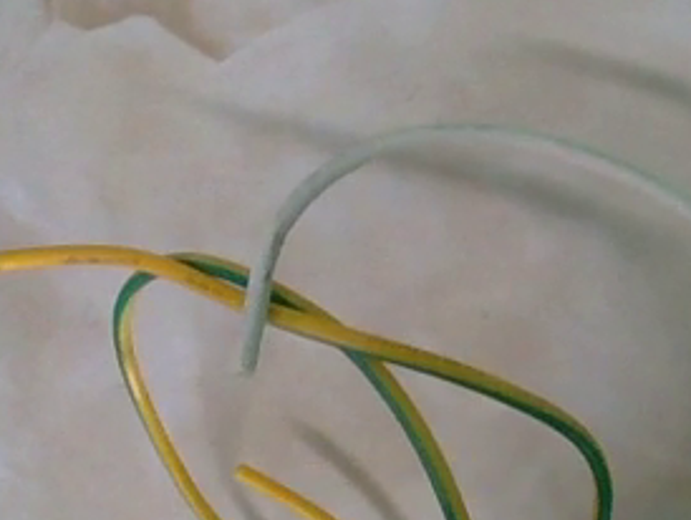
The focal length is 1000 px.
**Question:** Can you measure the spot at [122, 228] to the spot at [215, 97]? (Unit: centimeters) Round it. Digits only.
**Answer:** 2

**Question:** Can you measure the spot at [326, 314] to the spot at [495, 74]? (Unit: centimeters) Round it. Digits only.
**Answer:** 3

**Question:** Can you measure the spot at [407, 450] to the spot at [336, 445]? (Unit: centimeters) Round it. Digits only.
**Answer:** 1

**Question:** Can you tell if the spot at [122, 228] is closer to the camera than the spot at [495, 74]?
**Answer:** no

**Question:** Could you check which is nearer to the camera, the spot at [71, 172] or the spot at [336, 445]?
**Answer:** spot at [336, 445]

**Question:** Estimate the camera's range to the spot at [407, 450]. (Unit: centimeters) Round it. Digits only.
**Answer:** 11

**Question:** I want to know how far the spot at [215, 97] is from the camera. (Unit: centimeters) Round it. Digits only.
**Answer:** 13

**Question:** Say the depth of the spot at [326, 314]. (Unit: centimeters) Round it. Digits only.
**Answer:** 12

